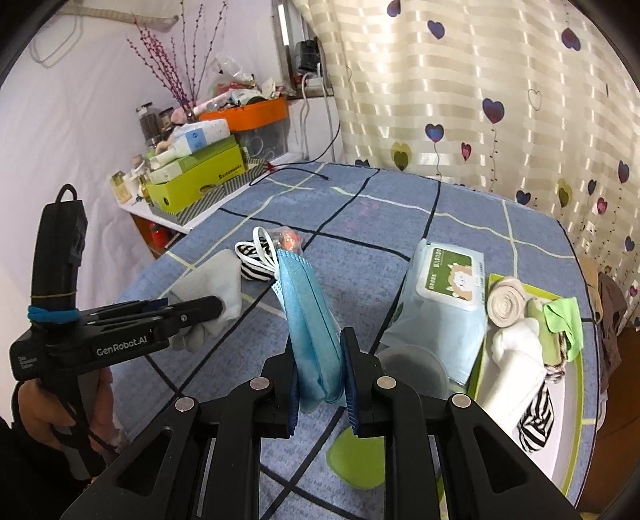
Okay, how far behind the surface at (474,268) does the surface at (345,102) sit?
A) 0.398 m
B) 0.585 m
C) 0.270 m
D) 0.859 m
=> C
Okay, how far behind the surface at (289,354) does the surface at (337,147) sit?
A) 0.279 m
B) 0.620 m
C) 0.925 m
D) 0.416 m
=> B
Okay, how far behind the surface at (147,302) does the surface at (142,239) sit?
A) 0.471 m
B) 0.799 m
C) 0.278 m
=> B
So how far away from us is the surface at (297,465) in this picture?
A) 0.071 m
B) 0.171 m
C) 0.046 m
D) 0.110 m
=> B
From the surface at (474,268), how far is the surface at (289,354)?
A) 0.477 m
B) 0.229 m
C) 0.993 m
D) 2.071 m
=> B
